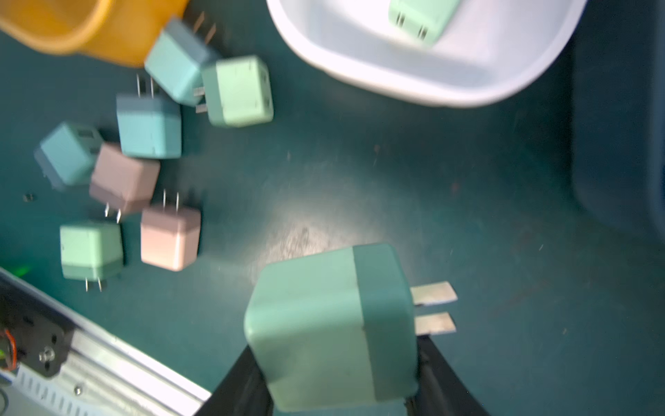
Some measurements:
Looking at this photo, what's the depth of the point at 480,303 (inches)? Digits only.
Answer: 7.9
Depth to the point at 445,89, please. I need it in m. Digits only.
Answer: 0.123
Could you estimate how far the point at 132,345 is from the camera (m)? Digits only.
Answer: 0.250
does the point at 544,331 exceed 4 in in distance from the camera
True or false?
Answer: true
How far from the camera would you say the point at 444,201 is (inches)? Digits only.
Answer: 7.7
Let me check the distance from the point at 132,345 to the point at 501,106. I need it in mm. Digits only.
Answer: 412
